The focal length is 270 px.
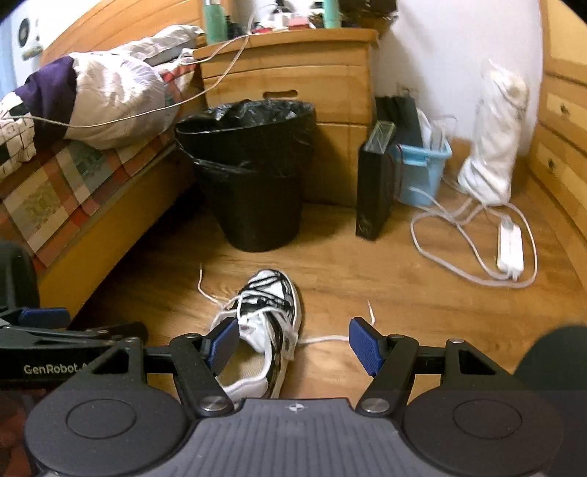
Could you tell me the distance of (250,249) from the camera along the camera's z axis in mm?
637

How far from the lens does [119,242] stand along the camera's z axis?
19.77 inches

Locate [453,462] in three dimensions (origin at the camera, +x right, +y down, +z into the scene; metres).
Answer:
(0.031, 0.040, 0.035)

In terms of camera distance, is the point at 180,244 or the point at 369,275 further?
the point at 180,244

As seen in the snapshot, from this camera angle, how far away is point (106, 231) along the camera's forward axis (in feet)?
1.512

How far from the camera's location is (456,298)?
0.488 m

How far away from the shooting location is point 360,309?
0.499 m

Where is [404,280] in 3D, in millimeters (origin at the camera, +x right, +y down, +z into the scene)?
(237, 42, 542)

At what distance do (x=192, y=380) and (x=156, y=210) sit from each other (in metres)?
0.639

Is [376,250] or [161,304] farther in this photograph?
[376,250]

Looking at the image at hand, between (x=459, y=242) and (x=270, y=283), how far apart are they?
499 millimetres

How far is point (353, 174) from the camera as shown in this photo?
2.271 feet

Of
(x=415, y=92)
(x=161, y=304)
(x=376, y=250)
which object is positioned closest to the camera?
(x=161, y=304)

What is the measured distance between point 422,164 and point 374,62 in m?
0.318

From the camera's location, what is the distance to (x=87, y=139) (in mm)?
342

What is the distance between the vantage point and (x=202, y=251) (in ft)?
2.175

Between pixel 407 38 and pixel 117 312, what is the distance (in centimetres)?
121.6

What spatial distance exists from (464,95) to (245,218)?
892 mm

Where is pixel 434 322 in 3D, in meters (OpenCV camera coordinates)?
(0.268, 0.118, 0.455)

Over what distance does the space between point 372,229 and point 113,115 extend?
0.597 meters

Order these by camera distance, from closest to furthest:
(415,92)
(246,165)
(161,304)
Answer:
(246,165) < (161,304) < (415,92)

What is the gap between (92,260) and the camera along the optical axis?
435 mm

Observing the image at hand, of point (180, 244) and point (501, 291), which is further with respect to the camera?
point (180, 244)
